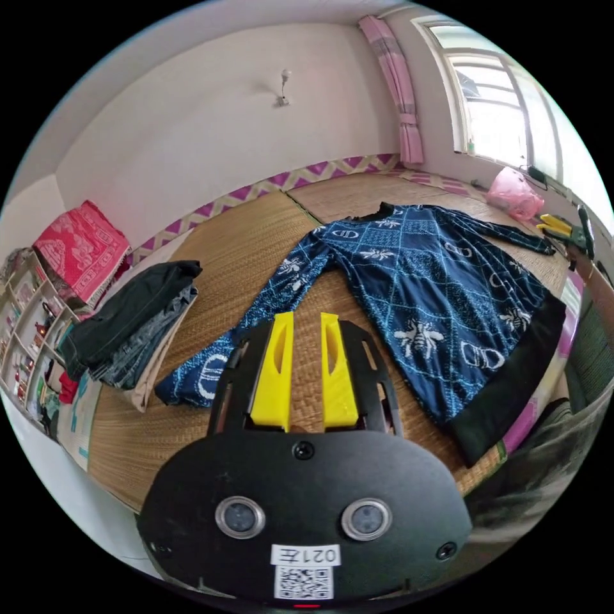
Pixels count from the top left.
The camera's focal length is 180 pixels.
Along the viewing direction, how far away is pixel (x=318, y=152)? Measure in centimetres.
125.5 cm
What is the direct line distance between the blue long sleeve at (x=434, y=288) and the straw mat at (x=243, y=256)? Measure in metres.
0.563 m
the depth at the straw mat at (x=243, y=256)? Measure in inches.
22.3 in
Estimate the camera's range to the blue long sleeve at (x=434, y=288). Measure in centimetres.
31.2 cm
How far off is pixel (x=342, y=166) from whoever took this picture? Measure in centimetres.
137.8 cm
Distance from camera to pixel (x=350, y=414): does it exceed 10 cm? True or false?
False
